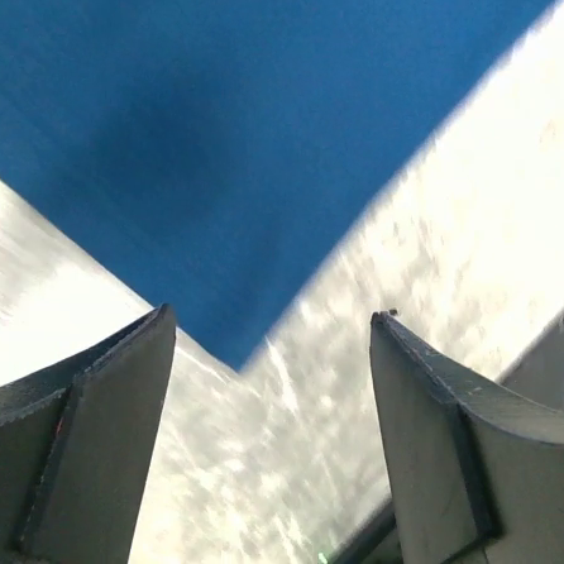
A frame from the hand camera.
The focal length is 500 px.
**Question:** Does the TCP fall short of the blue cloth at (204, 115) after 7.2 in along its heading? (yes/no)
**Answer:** No.

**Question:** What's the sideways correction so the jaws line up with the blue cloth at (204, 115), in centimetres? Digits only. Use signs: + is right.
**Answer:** -3.4

